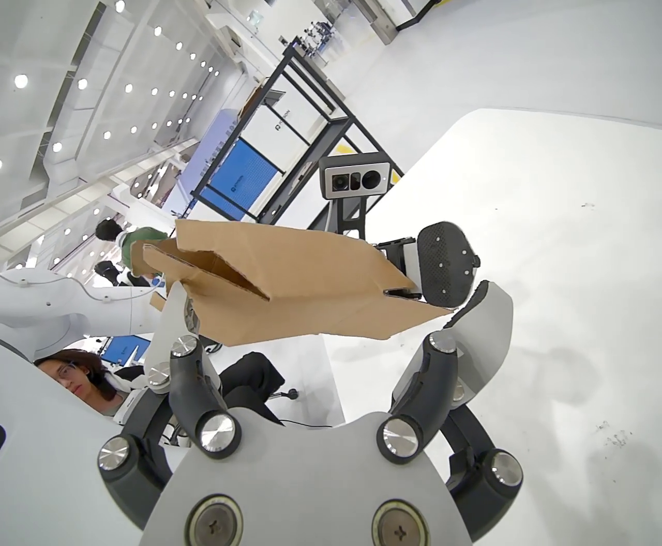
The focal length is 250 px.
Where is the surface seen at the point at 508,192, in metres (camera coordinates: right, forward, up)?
(0.301, 0.378, 0.109)

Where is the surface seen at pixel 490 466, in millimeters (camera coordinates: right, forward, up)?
(47, 62, -57)

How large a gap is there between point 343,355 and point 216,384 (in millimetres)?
429

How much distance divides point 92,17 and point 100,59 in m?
0.572

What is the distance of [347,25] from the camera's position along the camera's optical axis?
366.9 centimetres

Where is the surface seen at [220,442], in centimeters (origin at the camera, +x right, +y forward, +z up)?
(-2.3, 5.4, -4.2)

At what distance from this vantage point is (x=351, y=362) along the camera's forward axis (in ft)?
1.494

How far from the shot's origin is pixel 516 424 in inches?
9.33

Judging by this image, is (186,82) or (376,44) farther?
(186,82)

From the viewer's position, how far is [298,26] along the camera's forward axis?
3.923 meters

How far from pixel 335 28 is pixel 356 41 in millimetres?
415

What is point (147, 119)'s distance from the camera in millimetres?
4666

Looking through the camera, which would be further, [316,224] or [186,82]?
[186,82]

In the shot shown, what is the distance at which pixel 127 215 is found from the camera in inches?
173.39

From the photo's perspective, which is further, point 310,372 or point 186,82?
point 186,82

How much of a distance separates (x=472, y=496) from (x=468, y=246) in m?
0.122

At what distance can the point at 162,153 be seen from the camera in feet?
16.192

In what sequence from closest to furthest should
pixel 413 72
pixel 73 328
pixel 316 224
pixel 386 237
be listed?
pixel 73 328 < pixel 386 237 < pixel 316 224 < pixel 413 72

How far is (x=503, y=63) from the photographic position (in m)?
1.513

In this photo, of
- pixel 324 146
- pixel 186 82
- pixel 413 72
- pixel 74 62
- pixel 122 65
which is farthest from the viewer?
pixel 186 82

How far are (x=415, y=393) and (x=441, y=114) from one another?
2.221 meters

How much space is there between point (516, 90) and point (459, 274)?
188.7 cm

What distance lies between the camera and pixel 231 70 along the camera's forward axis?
476.3 centimetres
